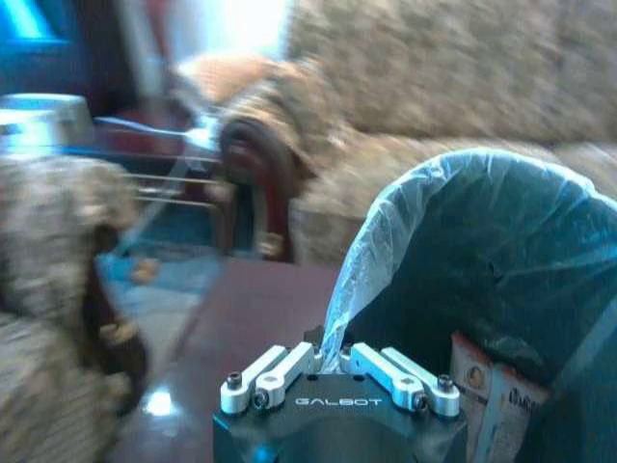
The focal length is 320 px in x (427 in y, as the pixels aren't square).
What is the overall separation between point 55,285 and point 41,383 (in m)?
0.181

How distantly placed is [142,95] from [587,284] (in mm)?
2477

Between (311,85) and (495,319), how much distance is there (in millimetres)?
1102

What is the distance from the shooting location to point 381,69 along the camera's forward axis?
148.0cm

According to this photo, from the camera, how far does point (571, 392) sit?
23.6 cm

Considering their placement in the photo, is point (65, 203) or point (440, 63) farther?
point (440, 63)

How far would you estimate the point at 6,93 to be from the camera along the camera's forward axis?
1786 mm

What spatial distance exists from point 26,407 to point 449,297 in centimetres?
89.2

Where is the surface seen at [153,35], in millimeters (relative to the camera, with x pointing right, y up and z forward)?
(-912, 850, 1768)

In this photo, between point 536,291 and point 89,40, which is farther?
point 89,40

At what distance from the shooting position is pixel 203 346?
25.05 inches

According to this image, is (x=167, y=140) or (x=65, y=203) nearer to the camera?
(x=65, y=203)

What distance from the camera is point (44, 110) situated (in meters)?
1.540

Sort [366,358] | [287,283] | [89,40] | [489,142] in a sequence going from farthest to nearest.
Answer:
[89,40]
[489,142]
[287,283]
[366,358]

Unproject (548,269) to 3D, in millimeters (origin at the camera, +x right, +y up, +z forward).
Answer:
(178, -20, 235)

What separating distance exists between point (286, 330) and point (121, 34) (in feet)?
6.743

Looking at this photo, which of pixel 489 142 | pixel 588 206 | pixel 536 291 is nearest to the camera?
pixel 588 206

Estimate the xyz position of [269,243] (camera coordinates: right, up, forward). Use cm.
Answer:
(-18.1, -2.9, 128.6)

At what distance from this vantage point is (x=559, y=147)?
1400 millimetres

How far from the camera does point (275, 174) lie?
1.171m

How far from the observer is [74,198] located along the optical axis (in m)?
0.801

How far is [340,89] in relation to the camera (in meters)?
1.529

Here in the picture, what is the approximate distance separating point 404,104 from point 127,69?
1.772 meters
